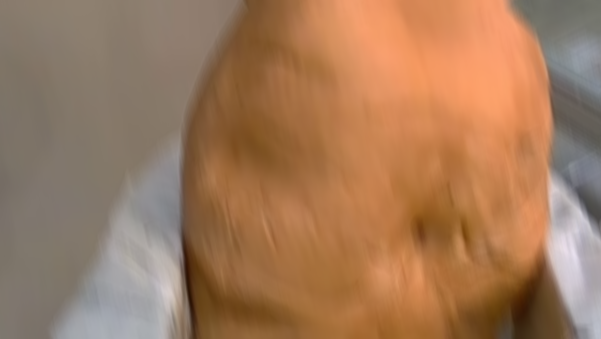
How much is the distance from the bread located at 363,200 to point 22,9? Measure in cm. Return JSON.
{"answer_cm": 24.5}
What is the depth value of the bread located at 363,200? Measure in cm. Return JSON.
{"answer_cm": 10.3}
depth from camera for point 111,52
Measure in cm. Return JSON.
{"answer_cm": 32.0}
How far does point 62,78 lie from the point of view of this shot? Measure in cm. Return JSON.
{"answer_cm": 31.2}
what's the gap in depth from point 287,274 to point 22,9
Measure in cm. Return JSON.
{"answer_cm": 18.1}
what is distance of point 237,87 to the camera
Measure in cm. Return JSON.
{"answer_cm": 10.9}
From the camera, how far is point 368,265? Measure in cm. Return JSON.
{"answer_cm": 10.6}
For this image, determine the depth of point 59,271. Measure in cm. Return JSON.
{"answer_cm": 36.7}
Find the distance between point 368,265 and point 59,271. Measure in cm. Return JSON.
{"answer_cm": 30.9}
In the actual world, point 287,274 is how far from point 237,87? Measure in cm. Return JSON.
{"answer_cm": 3.4}
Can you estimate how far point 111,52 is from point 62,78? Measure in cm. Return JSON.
{"answer_cm": 2.9}
